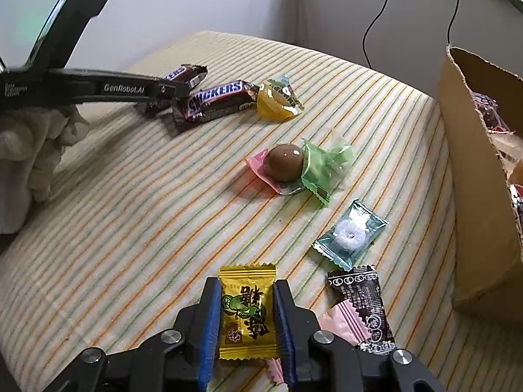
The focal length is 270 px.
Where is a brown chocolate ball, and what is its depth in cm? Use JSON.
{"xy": [285, 161], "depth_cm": 15.9}
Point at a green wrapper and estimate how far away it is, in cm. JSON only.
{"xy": [323, 168], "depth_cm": 15.6}
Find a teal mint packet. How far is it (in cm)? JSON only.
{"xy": [351, 234], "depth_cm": 13.7}
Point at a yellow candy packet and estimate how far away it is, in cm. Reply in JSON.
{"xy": [247, 311], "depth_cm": 11.2}
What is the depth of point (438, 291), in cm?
11.6
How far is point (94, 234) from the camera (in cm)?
16.1
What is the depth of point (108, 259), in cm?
14.9
